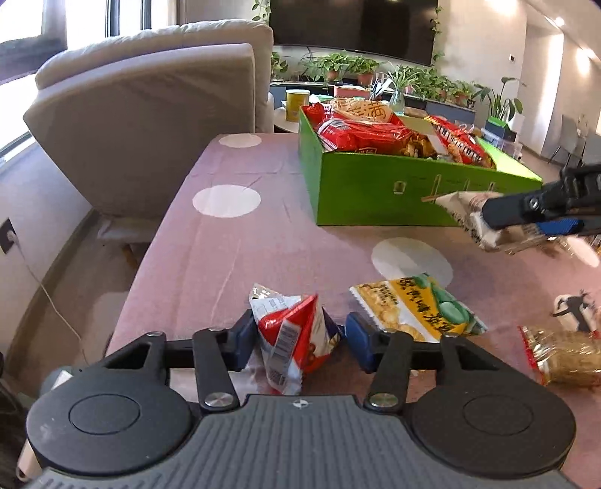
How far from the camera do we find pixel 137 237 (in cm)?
80.9

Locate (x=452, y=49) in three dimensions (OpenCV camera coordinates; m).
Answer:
(1.597, -2.146, 2.070)

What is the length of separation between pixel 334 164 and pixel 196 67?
1.247 ft

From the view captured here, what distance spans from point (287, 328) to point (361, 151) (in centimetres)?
17.1

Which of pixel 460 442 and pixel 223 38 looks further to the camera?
pixel 223 38

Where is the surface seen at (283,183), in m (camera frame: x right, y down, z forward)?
(-0.022, -0.081, 0.322)

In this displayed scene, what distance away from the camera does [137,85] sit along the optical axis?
39.6 cm

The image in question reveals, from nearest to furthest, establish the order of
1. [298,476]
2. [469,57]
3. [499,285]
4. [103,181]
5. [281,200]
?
[298,476] → [499,285] → [281,200] → [103,181] → [469,57]

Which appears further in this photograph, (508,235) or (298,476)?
(508,235)

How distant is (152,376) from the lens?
0.214ft

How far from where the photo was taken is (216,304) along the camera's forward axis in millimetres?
181

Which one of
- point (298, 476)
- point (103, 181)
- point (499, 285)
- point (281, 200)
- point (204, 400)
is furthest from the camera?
point (103, 181)

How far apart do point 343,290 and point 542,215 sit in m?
0.142

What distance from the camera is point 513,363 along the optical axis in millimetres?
145

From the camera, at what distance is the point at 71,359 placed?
0.623m

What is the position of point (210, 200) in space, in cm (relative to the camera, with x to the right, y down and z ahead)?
(-9.6, -5.5, 28.5)

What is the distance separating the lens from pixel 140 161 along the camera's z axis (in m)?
0.579

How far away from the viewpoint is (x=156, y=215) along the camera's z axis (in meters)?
0.797

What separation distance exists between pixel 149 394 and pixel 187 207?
244mm

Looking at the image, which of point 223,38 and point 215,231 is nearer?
point 215,231

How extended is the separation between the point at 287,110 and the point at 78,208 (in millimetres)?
1046

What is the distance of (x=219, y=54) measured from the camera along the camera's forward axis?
0.401 metres

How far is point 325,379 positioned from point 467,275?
0.514ft
